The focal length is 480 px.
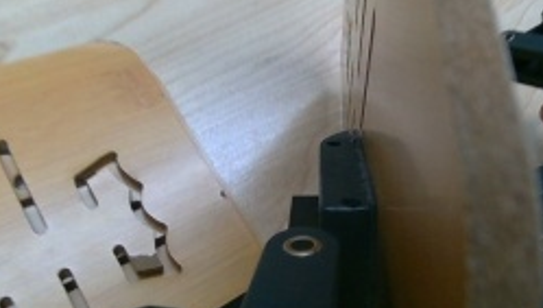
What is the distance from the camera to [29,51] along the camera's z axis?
183 mm

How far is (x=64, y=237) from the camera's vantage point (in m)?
0.14

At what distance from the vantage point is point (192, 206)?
158 mm

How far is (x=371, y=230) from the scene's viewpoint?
0.08 m

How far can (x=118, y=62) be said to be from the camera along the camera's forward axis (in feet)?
0.59

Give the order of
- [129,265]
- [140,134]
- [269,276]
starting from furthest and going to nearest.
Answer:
[140,134], [129,265], [269,276]

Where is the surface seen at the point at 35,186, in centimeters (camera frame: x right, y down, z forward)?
(-7.1, 1.0, 15.1)

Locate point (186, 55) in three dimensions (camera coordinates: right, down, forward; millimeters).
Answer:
(-34, -41, 199)

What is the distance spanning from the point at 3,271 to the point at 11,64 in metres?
0.07

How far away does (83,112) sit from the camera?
16.7 cm

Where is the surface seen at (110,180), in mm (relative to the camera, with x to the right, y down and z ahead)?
(-51, 8, 157)

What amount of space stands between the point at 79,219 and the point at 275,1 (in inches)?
5.39

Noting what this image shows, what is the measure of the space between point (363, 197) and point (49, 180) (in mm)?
108

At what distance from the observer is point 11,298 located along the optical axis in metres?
0.13

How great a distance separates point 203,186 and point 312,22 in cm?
10.8

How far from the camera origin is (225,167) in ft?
0.58

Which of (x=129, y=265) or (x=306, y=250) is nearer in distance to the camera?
(x=306, y=250)

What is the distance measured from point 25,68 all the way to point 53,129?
0.03m

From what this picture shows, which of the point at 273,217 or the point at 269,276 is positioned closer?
the point at 269,276

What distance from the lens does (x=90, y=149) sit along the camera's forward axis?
0.527ft

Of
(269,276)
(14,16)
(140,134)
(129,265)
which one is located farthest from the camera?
(14,16)

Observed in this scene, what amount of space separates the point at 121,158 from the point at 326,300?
0.378 ft
